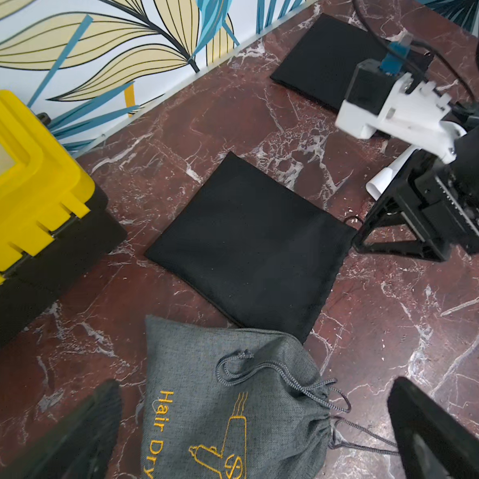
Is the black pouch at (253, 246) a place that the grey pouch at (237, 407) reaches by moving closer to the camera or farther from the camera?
Farther
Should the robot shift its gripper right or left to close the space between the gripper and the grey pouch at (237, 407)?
Left
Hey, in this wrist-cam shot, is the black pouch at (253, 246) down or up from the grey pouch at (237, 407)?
Up
